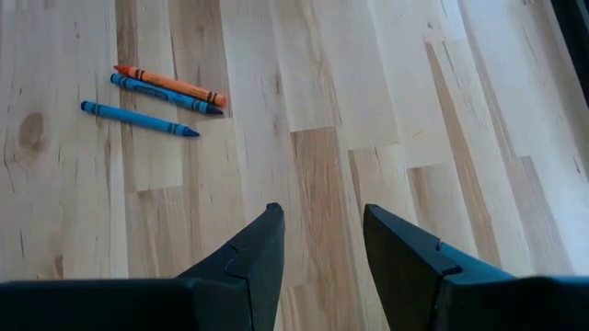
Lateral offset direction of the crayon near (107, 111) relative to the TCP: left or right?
left
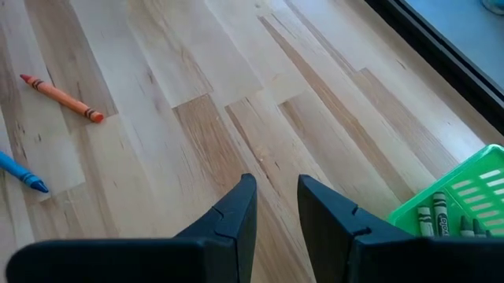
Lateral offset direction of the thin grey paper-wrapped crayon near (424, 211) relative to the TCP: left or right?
right
